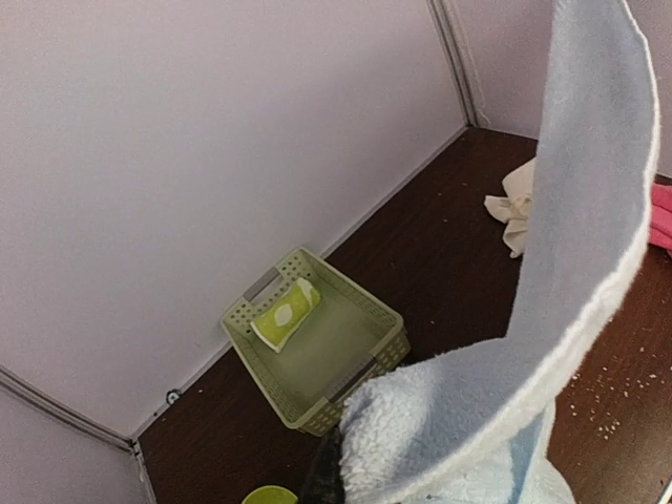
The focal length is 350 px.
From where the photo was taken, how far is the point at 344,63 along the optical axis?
0.619m

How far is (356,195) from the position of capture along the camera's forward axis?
0.762 m

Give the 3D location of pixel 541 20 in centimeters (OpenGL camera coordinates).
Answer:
(39.4, 48.6, -51.8)

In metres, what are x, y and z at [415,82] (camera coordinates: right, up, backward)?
(0.162, 0.417, -0.734)

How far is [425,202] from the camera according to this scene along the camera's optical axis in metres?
0.718

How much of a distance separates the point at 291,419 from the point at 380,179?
0.551m

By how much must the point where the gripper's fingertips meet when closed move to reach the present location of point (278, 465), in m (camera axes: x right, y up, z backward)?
(-0.101, -0.251, -0.371)

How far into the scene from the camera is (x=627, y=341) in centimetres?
36.4

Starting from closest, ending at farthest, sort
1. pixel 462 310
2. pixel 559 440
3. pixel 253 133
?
pixel 559 440, pixel 462 310, pixel 253 133

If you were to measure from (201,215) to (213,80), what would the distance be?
9.19 inches

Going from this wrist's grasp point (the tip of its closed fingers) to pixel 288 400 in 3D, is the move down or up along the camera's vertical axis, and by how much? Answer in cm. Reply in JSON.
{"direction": "down", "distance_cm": 16.0}

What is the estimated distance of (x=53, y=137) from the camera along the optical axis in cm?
37.9

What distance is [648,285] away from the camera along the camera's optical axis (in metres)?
0.392

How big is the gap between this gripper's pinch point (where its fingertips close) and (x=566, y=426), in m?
0.394

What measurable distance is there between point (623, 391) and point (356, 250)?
1.755ft

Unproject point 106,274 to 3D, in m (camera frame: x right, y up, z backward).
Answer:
(-0.407, -0.020, -0.509)

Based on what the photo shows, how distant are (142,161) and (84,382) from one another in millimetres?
442

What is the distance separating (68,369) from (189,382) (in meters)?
0.260

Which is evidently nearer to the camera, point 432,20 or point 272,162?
point 272,162

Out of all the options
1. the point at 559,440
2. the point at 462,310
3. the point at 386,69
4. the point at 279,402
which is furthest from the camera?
the point at 386,69

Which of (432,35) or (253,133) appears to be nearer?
(253,133)

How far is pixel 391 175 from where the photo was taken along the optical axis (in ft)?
2.622

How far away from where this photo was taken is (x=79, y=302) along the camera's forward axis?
0.491 m

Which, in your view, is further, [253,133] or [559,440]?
[253,133]

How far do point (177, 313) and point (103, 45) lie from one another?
1.598 feet

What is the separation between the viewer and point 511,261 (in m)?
0.533

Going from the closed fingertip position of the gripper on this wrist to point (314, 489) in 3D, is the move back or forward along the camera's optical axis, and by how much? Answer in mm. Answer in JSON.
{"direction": "back", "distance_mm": 30}
